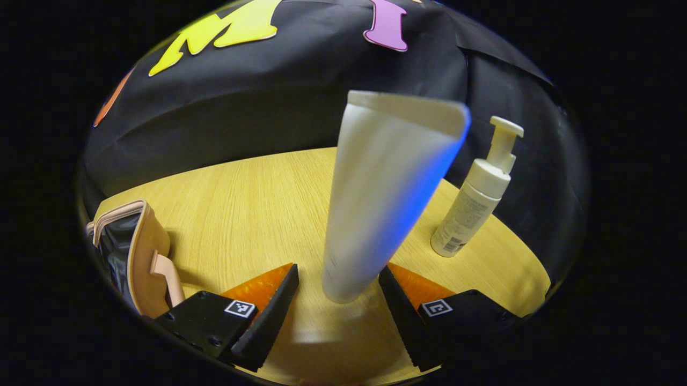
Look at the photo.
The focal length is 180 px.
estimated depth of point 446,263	0.164 m
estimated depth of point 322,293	0.133 m
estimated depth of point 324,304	0.123 m
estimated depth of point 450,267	0.158 m
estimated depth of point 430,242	0.189 m
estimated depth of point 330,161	0.380 m
